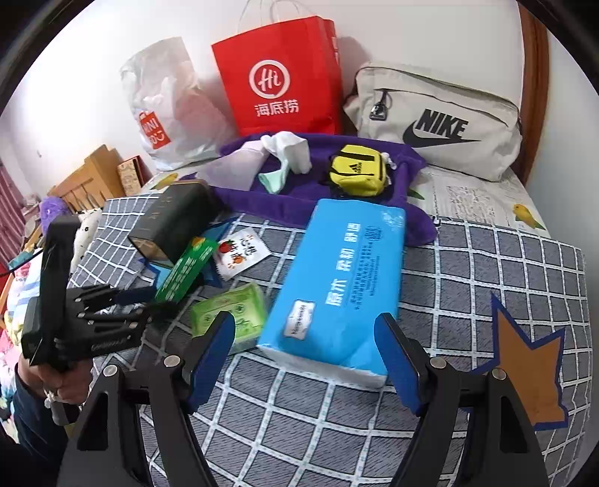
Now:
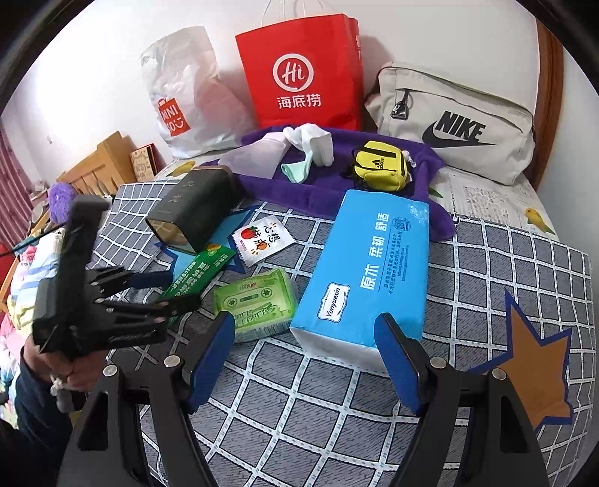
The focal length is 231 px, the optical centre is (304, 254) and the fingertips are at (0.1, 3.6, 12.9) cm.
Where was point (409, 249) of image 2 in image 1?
[379, 260]
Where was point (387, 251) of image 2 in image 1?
[356, 264]
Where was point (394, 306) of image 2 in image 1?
[361, 322]
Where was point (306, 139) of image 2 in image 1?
[280, 147]
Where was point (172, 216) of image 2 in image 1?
[152, 233]
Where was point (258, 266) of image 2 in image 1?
[235, 280]
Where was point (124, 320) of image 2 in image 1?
[102, 330]
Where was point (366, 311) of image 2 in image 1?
[332, 327]
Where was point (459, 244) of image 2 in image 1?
[441, 247]
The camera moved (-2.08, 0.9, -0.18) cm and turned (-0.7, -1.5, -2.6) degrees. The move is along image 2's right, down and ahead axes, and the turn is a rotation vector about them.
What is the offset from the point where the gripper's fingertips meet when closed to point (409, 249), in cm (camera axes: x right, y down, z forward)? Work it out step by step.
Match in image 1: (379, 260)
Lens distortion: too large to triangulate
Depth ≈ 16.6 cm
Right of the camera ≈ 8.1 cm
Down from the camera ≈ -0.4 cm
From the fingertips = (right, down, depth) - fingertips = (8.1, -0.4, 16.6) - (0.1, 3.6, 12.9) = (8.0, -4.0, 3.7) cm
Between the fingers? no
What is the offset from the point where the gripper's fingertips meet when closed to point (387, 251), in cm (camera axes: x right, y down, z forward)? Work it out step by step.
Match in image 1: (356, 264)
Lens distortion: too large to triangulate
Depth ≈ 16.7 cm
Right of the camera ≈ 6.3 cm
Down from the camera ≈ -0.2 cm
From the fingertips = (right, down, depth) - fingertips = (6.3, -0.2, 16.7) - (0.1, 3.6, 12.9) = (6.2, -3.8, 3.8) cm
Between the fingers? no
